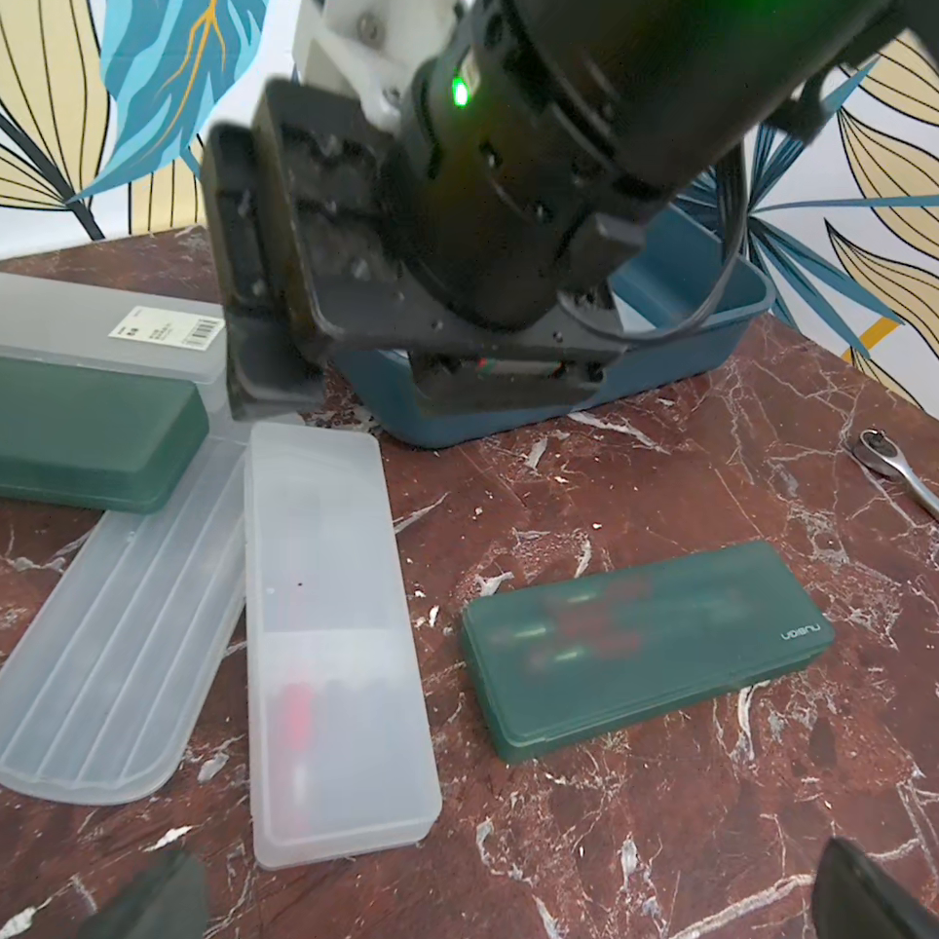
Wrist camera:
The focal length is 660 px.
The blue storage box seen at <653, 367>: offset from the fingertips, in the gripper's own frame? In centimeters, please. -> You'd move 11.2 cm to the right, 5.5 cm down and 42.0 cm forward.
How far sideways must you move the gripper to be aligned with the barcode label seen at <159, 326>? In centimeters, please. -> Just about 20.2 cm to the left.
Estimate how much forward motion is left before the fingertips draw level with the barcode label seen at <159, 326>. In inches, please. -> Roughly 12.7 in ahead of the tips.
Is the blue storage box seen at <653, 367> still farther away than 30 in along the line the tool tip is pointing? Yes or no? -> no
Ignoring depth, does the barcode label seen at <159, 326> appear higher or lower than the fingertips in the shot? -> In the shot, the barcode label seen at <159, 326> appears higher than the fingertips.
